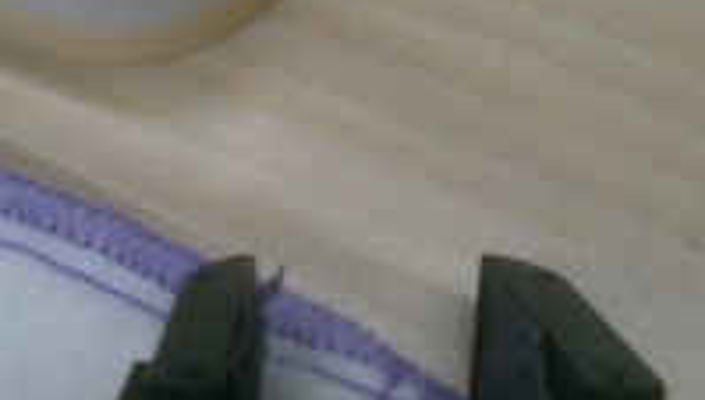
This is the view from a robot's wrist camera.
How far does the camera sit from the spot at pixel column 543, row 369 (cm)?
7.9cm.
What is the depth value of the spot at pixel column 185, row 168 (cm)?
12.5cm.
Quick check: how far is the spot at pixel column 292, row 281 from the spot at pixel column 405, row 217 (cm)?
2.0cm.
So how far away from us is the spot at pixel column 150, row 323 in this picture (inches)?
4.6in.
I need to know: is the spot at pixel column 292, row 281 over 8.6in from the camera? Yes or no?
No.
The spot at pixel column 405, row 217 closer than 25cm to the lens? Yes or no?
Yes.
